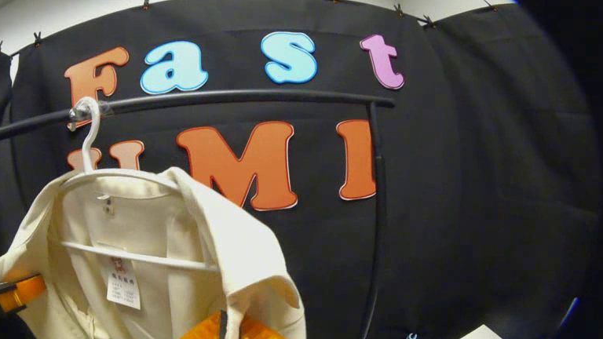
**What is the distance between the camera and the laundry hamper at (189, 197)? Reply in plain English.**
This photo doesn't show any laundry hamper.

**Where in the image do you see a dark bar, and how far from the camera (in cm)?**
(229, 99), 28.6cm

